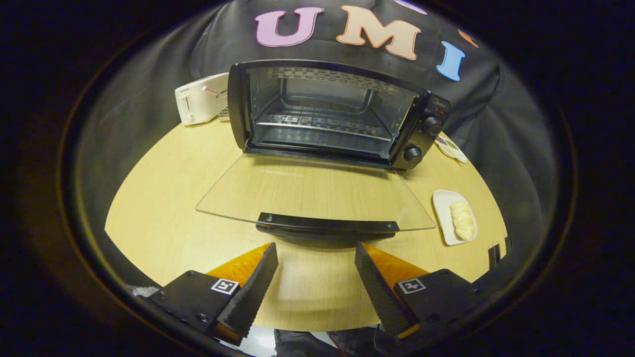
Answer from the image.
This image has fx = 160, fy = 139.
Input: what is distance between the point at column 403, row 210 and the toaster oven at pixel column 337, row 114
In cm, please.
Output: About 30.3 centimeters.
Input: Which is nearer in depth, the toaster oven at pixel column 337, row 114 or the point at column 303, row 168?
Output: The point at column 303, row 168.
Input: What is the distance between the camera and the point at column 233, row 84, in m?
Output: About 0.155 meters.
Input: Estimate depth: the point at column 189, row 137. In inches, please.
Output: About 12.1 inches.
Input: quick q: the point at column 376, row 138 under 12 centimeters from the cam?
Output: No.
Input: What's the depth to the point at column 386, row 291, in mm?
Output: About 67 millimeters.
